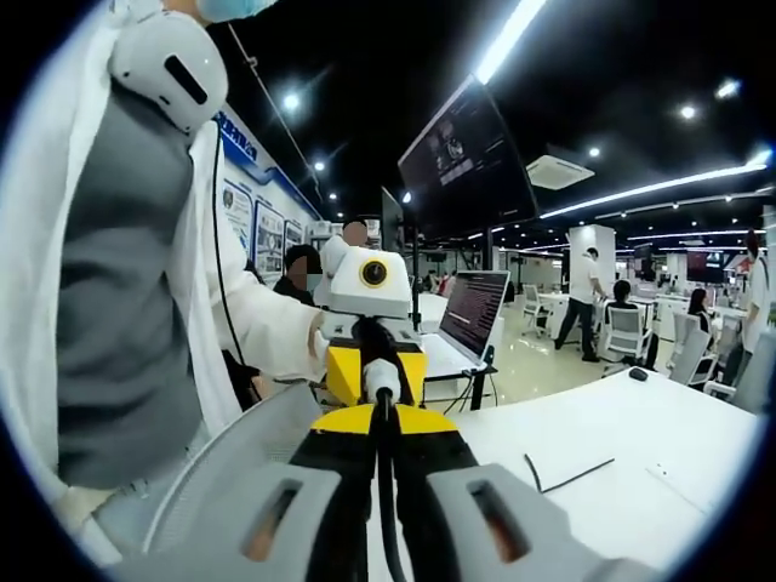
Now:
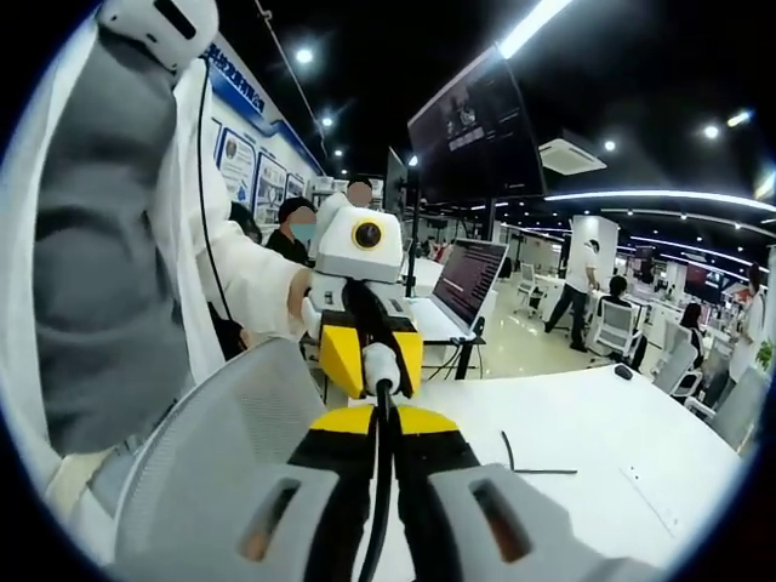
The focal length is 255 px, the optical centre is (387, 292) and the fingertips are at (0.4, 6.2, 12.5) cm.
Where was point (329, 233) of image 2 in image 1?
[338, 274]
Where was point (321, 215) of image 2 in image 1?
[328, 258]
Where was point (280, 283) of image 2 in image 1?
[299, 326]
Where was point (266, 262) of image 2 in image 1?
[284, 308]
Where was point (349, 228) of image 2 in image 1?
[357, 268]
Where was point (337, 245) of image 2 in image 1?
[347, 285]
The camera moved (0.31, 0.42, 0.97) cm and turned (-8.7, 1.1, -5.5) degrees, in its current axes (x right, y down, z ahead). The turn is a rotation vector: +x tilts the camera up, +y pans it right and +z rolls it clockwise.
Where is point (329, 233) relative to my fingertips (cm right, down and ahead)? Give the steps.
Match in image 1: (338, 274)
Lens distortion: small
With the camera's turn undone = (338, 274) rotated by (8.7, -1.1, 5.5) degrees = (336, 229)
Shift in x = 336 - 329 = 7 px, too small to triangulate
Estimated depth ≈ 21.9 cm
Right of the camera ≈ -5.2 cm
Down from the camera ≈ -5.3 cm
Offset = (right, down, depth) - fingertips = (-5.2, -5.3, 21.9) - (0.4, 6.2, 12.5) = (-5.6, -11.5, 9.4) cm
Between the fingers? no
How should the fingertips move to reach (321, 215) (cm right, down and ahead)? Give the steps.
Match in image 1: (328, 258)
Lens distortion: small
With the camera's turn undone = (328, 258) rotated by (8.7, -1.1, 5.5) degrees = (326, 211)
Shift in x = 326 - 321 = 5 px, too small to triangulate
Estimated depth ≈ 23.8 cm
Right of the camera ≈ -6.5 cm
Down from the camera ≈ -7.6 cm
Offset = (right, down, depth) - fingertips = (-6.5, -7.6, 23.8) - (0.4, 6.2, 12.5) = (-6.9, -13.8, 11.3) cm
Between the fingers? no
